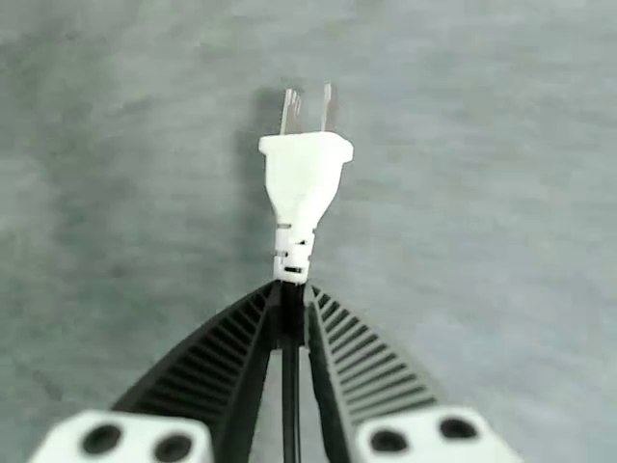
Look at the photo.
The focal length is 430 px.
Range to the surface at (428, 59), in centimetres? 13.0 cm, roughly.
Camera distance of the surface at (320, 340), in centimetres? The camera is 9.9 cm from the surface at (320, 340).
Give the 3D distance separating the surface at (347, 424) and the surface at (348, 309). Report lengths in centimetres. It's about 3.7 cm.
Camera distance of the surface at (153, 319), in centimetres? The camera is 14.3 cm from the surface at (153, 319).
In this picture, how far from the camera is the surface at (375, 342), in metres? 0.096 m or so.
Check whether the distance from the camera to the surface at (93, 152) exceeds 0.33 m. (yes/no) No
